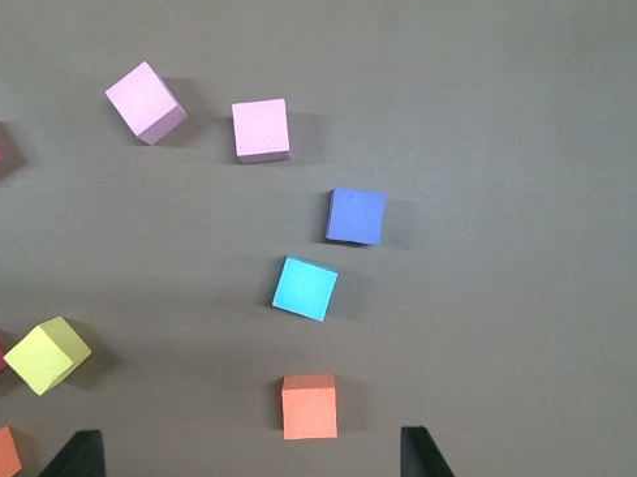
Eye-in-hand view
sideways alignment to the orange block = 4.1 centimetres right
